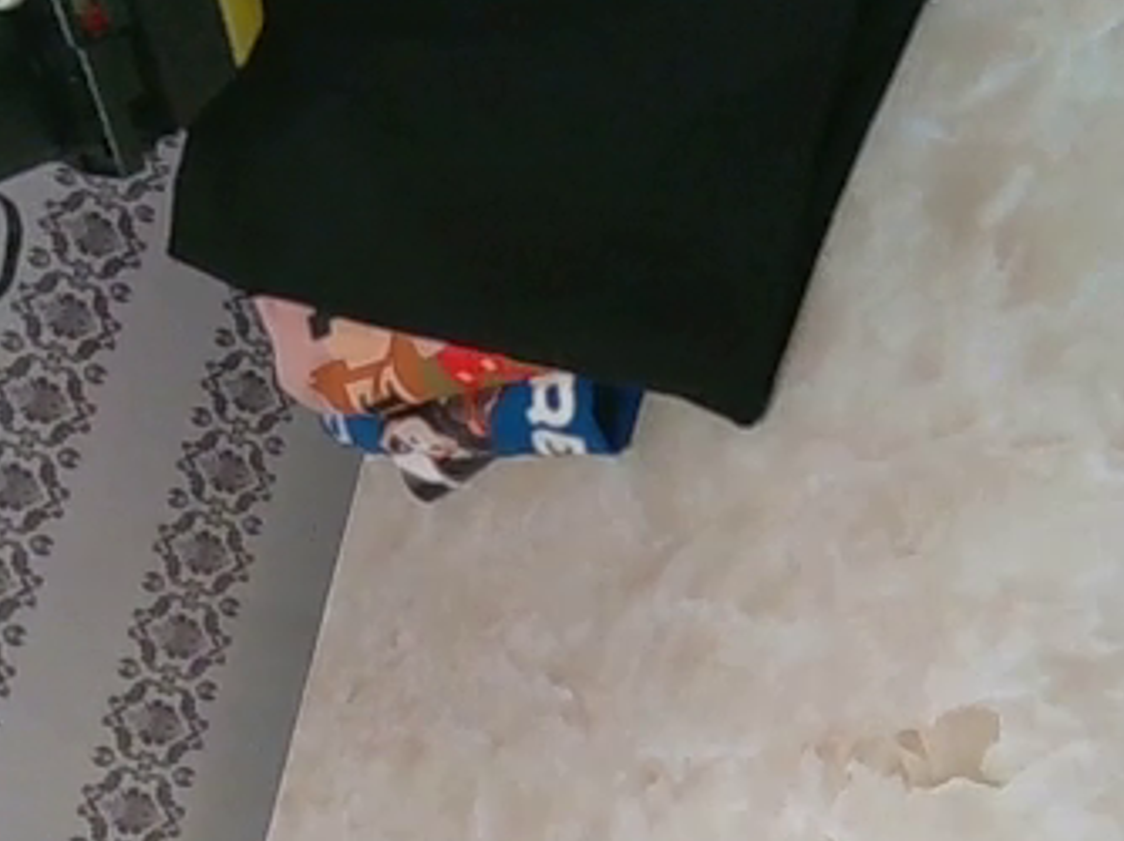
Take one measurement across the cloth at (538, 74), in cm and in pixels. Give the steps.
Actual size ≈ 24.6 cm
Edges: (268, 3), (854, 157)
Apparent size = √((854 − 268)² + (157 − 3)²) = 606 px
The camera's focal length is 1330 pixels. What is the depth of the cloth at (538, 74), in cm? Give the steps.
Depth = focal length × actual size ÷ apparent size = 1330 × 24.6 ÷ 606 = 54.0 cm
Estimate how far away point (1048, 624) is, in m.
0.407
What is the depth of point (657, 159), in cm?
53.2
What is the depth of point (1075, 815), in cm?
38.0
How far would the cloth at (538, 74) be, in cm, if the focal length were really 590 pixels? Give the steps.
Depth = focal length × actual size ÷ apparent size = 590 × 24.6 ÷ 606 = 24.0 cm
